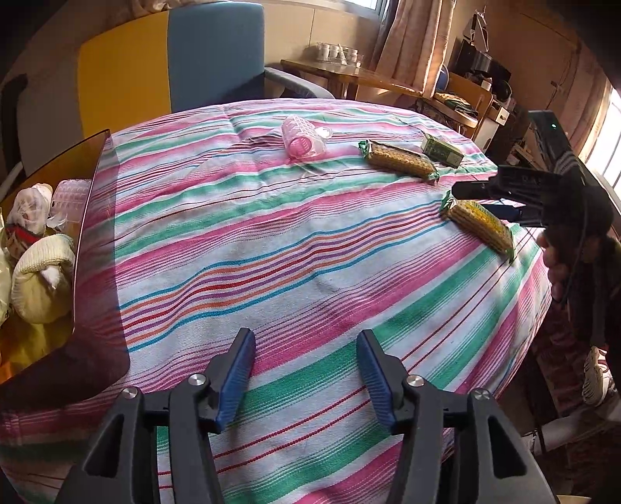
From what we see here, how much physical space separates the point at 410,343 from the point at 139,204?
0.243 m

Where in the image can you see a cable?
(585,224)

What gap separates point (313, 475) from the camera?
83 millimetres

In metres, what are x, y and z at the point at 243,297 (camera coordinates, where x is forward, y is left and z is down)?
(0.136, 0.036, 0.015)

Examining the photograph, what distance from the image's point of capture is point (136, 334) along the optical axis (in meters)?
0.112

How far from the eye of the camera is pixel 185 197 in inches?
7.21

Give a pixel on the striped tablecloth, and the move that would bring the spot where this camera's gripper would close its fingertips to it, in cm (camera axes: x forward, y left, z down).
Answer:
(272, 240), offset (3.5, 2.3, -5.6)

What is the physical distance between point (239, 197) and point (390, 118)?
399 millimetres

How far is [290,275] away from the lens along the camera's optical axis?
5.88 inches

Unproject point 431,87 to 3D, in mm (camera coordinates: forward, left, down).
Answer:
(991, -780, -1133)

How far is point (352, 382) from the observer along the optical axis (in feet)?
0.372

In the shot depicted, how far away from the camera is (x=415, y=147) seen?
12.83 inches

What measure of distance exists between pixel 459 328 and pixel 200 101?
980 millimetres

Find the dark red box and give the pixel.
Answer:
(89, 271)

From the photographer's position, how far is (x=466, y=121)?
1046 millimetres

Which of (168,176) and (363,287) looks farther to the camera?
(168,176)

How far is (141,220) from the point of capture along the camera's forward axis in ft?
0.533

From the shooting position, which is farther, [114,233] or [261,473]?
[114,233]

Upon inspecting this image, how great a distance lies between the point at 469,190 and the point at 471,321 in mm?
130

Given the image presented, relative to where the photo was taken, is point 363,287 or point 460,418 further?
point 363,287
